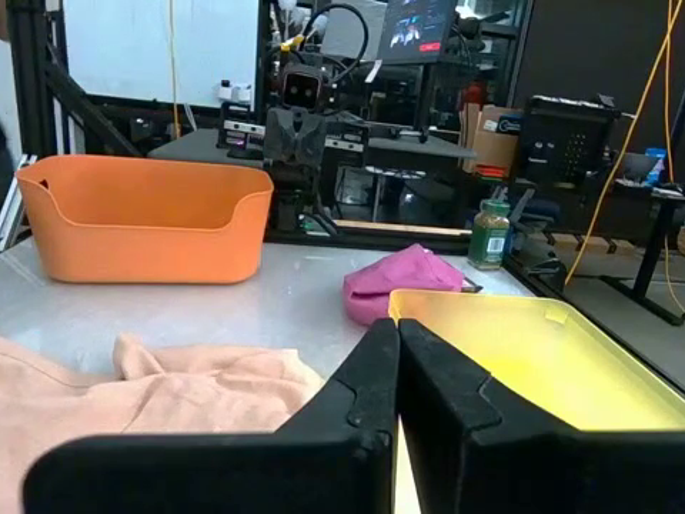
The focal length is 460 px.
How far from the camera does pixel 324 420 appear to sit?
61mm

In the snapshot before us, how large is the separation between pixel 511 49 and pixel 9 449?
10.855ft

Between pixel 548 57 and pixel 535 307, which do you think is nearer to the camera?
pixel 535 307

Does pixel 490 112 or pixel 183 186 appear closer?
pixel 183 186

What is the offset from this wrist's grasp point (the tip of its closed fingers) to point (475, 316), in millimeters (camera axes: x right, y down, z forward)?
(118, 39, 345)

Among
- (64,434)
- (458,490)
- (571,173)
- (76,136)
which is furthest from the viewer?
(571,173)

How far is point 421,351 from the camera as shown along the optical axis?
0.085 m

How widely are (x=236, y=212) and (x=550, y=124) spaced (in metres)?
2.329

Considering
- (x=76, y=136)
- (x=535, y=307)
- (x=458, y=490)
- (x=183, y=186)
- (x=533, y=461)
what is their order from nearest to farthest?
1. (x=533, y=461)
2. (x=458, y=490)
3. (x=535, y=307)
4. (x=183, y=186)
5. (x=76, y=136)

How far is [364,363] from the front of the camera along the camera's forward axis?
8.0 centimetres

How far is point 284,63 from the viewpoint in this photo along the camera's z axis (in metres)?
0.620

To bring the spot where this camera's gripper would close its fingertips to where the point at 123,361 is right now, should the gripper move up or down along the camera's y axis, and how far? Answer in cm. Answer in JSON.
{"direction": "down", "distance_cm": 5.9}

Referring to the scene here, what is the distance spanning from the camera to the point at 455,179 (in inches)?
47.08

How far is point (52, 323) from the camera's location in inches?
17.74

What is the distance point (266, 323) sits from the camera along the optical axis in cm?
49.7

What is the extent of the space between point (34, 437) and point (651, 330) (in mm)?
825

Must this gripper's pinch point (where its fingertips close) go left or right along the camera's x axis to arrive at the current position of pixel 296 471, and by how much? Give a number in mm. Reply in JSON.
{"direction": "left", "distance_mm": 18}

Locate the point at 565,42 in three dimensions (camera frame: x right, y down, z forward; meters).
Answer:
(1.386, -1.331, 2.829)

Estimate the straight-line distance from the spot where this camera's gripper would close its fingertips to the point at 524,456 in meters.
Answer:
0.066

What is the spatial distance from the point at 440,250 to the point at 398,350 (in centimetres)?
74.5

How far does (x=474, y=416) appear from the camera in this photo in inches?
2.42

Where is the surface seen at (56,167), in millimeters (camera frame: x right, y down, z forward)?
(-349, -109, 575)

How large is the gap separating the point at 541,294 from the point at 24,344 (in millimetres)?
615

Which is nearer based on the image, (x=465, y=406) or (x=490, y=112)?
(x=465, y=406)

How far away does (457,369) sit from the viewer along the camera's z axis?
7.7cm

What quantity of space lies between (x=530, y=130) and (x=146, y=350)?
246.8cm

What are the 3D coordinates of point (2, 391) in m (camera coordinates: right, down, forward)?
(-0.245, 0.097, 0.339)
